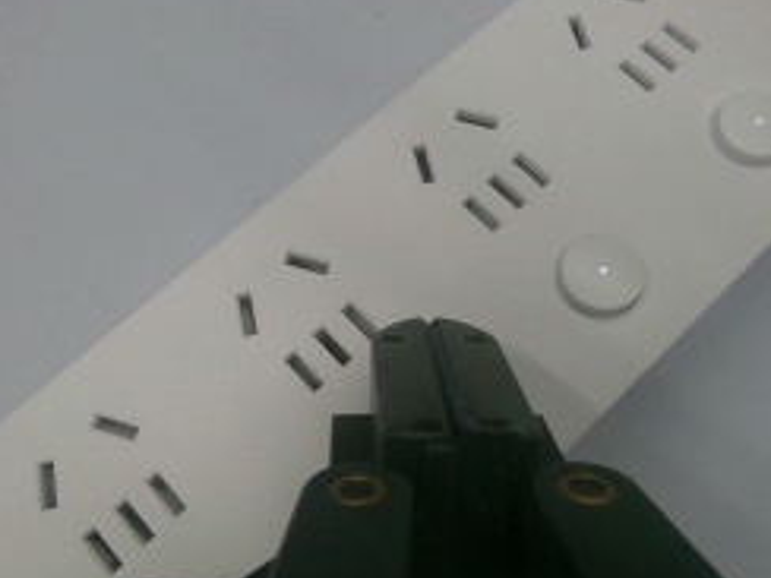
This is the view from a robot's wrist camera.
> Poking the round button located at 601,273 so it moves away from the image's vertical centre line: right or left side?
left
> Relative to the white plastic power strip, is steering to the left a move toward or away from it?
away from
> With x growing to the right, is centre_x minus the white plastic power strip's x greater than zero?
no
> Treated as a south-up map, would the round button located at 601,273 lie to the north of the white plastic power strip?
yes
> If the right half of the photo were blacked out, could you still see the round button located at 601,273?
no
